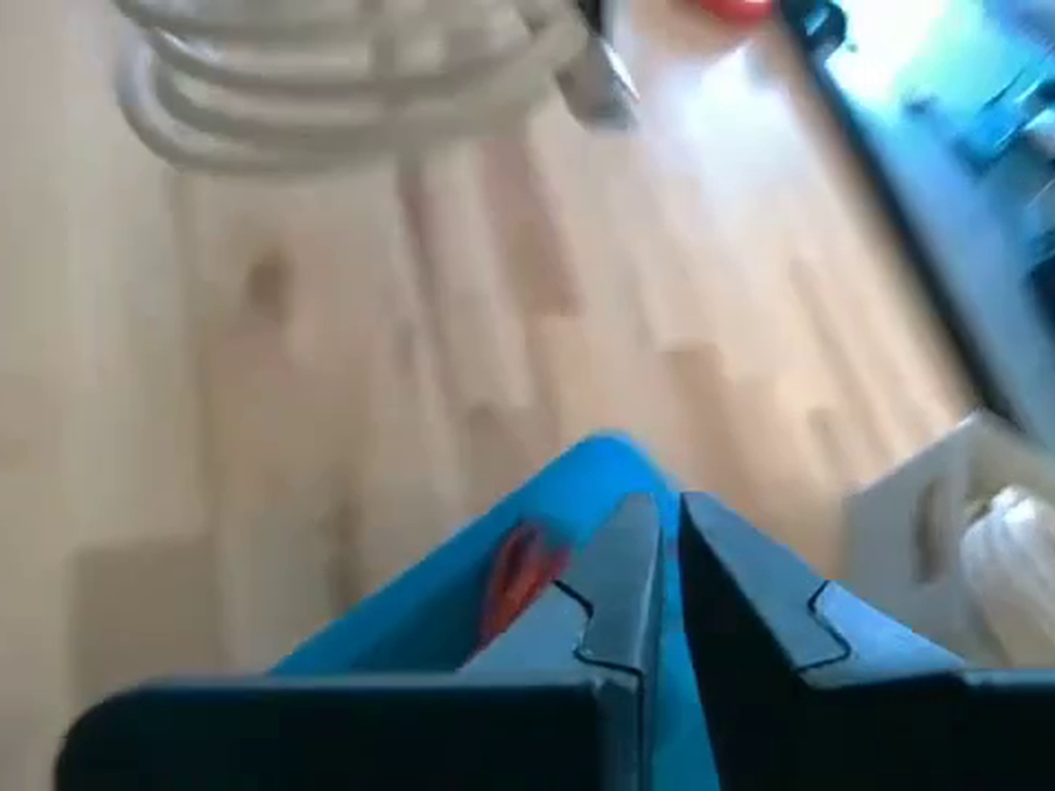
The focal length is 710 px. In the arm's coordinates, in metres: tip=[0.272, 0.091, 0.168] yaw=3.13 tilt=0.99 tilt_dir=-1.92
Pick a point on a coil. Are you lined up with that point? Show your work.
Coil: pixel (332, 67)
Where the gripper would land if it went straight down: (404, 695)
Gap right in the image ≈ -0.086 m
Gap up in the image ≈ 0.303 m
Image right, in the arm's axes = (cos(yaw), sin(yaw)) = (cos(3.13), sin(3.13)) = (-1.000, 0.012)
Image up, in the arm's axes = (-sin(yaw), cos(yaw)) = (-0.012, -1.000)
Move = gap right × image right + gap up × image up = -0.086 × (-1.000, 0.012) + 0.303 × (-0.012, -1.000) = (0.082, -0.304) m
Target = tip + move = (0.272, 0.091) + (0.082, -0.304) = (0.354, -0.213) m
Length of the move = √(0.082² + (-0.304)²) = 0.315 m
Lined up (within 0.02 m)? 0.315 ≥ 0.02, so no
